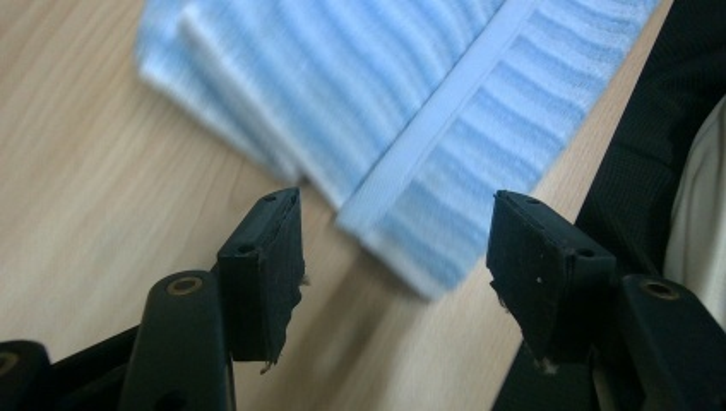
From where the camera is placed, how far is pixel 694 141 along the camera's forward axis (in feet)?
0.706

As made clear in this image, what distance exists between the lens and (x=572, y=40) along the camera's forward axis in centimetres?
18.5

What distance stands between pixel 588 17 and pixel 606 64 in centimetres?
2.6

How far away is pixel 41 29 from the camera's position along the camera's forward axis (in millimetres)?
155

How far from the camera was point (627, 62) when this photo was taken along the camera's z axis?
18.9cm

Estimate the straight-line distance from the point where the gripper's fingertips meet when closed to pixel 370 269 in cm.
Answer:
4.1

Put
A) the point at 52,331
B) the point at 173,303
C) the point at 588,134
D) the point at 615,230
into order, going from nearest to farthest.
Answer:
the point at 173,303
the point at 52,331
the point at 588,134
the point at 615,230

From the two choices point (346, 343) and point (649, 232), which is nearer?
point (346, 343)

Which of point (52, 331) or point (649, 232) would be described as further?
point (649, 232)

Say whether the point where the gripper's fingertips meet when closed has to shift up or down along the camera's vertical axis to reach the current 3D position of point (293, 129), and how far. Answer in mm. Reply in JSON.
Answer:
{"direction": "up", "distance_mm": 38}

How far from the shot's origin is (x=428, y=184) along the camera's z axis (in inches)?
6.30

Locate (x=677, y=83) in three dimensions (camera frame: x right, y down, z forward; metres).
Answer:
(0.196, -0.077, 0.230)

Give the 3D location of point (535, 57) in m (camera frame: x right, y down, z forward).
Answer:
(0.084, -0.073, 0.181)

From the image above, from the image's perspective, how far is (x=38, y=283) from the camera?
0.134m

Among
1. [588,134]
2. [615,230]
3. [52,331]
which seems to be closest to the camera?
[52,331]

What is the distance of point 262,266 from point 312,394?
0.293 feet

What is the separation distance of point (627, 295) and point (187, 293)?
77 millimetres

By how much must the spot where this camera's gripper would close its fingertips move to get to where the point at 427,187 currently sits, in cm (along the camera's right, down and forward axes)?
(1.8, -1.5, 4.6)

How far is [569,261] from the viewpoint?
0.230 ft

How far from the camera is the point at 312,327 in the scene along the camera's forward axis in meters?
0.142

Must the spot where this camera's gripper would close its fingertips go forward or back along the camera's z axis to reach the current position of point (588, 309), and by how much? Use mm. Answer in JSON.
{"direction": "back", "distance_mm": 42}

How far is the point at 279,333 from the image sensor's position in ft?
0.258

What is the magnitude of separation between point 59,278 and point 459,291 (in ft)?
0.500

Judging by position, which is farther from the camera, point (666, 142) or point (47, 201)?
point (666, 142)

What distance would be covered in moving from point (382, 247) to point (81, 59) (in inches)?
5.83

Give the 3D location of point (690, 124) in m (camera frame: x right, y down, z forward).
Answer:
(0.198, -0.049, 0.222)

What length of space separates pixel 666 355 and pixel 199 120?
0.528 ft
